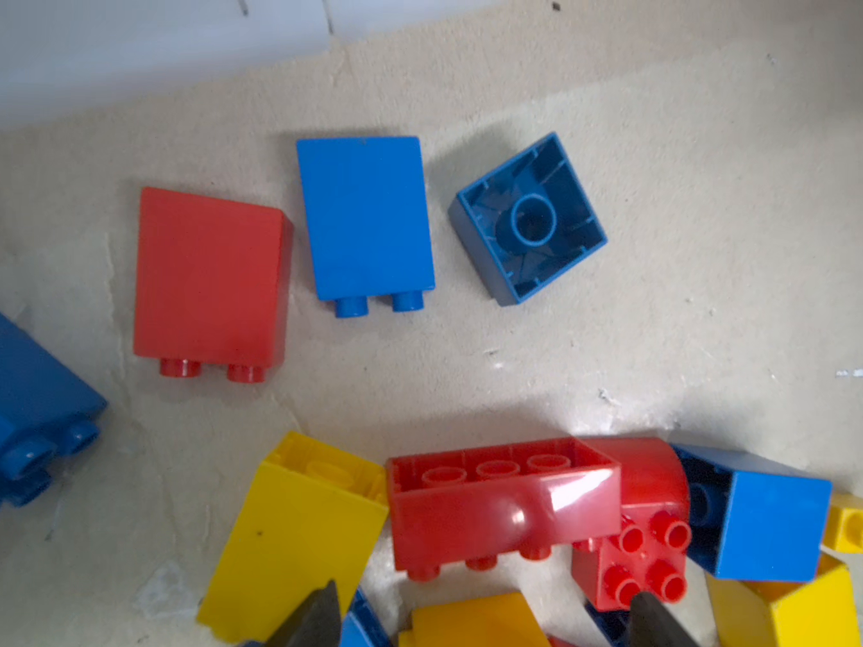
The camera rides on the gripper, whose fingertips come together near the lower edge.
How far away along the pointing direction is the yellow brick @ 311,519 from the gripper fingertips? approx. 17 mm
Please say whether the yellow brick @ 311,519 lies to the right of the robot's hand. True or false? false
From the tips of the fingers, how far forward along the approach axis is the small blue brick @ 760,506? approx. 39 mm
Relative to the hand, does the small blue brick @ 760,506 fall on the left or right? right
